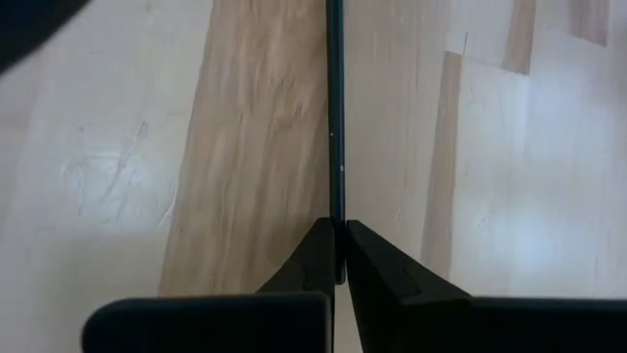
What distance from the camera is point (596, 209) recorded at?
14.2 centimetres

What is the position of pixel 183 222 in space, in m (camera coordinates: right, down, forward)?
(-0.041, 0.013, 0.098)

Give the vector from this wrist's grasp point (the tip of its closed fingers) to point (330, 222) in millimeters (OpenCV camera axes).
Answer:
(-5, -5, -8)

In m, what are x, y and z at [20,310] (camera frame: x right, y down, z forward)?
(-0.081, 0.036, 0.087)

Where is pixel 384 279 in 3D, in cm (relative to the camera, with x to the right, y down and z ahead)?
(1.4, 2.1, 6.5)

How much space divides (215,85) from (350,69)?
0.047 m

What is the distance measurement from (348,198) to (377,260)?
4.0cm

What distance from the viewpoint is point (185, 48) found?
0.100 metres

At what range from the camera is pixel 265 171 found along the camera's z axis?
10.5cm

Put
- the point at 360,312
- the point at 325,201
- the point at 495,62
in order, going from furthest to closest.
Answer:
the point at 495,62, the point at 325,201, the point at 360,312

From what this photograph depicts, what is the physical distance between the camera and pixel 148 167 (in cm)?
9.6

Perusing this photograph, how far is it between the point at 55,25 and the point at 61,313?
0.272 feet

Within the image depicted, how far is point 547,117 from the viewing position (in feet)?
0.447

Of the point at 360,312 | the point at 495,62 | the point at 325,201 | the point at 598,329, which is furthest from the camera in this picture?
the point at 495,62

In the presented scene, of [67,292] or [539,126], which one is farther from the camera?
[539,126]

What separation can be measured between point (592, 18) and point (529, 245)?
0.361 ft

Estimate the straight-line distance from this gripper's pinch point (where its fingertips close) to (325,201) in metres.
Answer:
0.013

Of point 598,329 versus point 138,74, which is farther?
point 138,74

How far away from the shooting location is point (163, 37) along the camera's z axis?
0.098m

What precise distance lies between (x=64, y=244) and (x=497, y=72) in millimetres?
165

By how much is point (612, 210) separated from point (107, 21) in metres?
0.214

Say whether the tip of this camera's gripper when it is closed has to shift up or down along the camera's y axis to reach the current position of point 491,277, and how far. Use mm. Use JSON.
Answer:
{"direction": "down", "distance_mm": 20}

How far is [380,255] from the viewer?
0.077 meters

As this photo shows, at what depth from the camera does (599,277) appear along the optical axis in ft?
0.461

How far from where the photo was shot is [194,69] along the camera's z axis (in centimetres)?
10.1

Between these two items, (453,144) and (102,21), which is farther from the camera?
(453,144)

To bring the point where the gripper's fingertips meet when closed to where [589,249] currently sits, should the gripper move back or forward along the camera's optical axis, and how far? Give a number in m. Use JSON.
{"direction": "forward", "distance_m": 0.030}
